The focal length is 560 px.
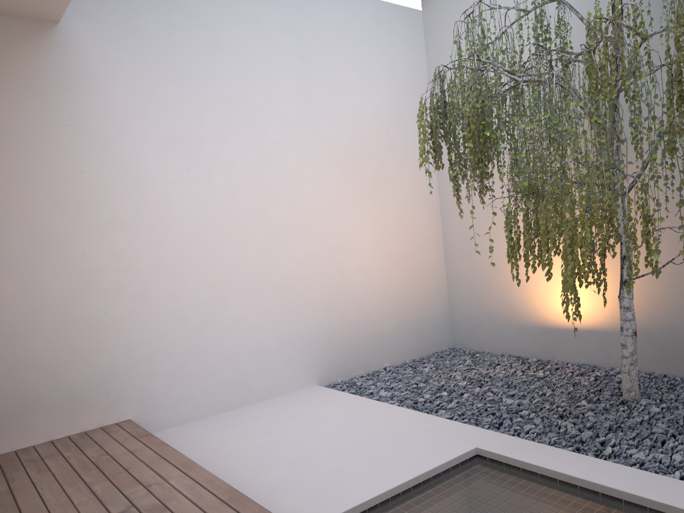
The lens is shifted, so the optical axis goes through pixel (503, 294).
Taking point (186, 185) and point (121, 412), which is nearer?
point (121, 412)

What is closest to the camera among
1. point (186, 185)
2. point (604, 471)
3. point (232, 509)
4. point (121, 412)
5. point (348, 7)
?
point (232, 509)

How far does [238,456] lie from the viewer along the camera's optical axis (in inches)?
125

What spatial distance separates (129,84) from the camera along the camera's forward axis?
3.60 metres

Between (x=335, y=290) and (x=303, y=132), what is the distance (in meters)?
1.29

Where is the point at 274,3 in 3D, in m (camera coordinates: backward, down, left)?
(-4.25, -2.21, 1.75)

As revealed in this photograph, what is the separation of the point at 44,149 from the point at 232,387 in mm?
1893

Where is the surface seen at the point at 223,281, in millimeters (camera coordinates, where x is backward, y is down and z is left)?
(-4053, -93, 1999)

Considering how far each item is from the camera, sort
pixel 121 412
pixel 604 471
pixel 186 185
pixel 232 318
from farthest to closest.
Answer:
pixel 232 318 > pixel 186 185 > pixel 121 412 > pixel 604 471

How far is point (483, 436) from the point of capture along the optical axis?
3.12 meters

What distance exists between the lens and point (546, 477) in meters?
2.66

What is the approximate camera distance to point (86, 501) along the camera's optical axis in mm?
2449

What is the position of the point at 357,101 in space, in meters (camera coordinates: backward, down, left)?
(-4.79, -1.65, 1.25)

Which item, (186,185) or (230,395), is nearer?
(186,185)

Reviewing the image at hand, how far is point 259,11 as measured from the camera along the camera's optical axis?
4.18 metres

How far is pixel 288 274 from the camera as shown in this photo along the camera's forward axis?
4397 millimetres

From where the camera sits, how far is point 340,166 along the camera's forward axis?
4698mm

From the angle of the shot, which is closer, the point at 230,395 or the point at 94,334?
the point at 94,334

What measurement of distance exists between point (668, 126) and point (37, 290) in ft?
11.9

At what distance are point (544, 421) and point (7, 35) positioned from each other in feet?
12.5

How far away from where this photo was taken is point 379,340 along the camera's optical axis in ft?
16.5

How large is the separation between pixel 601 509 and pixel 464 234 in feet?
11.1

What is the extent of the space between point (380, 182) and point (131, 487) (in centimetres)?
311
